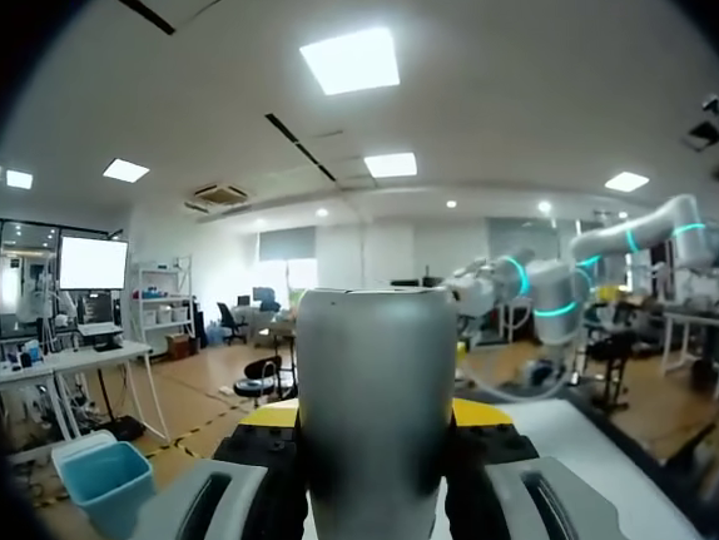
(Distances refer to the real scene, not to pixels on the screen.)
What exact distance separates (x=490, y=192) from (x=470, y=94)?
89.31 inches

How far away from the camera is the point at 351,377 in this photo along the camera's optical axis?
0.218 ft

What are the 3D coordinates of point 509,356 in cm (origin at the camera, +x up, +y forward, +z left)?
(-118.9, 313.4, -207.5)

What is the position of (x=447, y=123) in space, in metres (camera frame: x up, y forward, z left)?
(1.463, 2.226, -0.832)

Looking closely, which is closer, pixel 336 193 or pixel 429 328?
pixel 429 328

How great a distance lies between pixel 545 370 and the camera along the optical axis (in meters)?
1.830

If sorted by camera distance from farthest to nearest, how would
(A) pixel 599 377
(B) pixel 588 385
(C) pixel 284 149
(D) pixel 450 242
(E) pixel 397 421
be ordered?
(D) pixel 450 242
(C) pixel 284 149
(A) pixel 599 377
(B) pixel 588 385
(E) pixel 397 421

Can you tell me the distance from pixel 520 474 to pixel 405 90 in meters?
2.356

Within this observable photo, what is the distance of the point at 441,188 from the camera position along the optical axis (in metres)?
3.761

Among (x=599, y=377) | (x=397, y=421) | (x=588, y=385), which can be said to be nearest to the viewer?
(x=397, y=421)

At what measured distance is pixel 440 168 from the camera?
3285 millimetres

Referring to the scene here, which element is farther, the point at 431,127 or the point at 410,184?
the point at 410,184

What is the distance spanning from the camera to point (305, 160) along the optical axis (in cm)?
305.2

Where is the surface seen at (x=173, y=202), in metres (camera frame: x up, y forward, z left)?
(1.213, 3.663, 3.227)

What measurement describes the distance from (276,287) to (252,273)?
0.801 m

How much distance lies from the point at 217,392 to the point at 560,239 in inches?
251.26

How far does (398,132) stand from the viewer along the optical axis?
2.471 meters

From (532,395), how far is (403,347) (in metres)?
0.801

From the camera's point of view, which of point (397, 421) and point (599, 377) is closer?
point (397, 421)

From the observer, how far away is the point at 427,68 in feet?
4.924

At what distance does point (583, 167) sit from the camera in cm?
243.2

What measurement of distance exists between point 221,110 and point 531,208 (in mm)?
5074

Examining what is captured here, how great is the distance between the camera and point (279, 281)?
18.510 feet
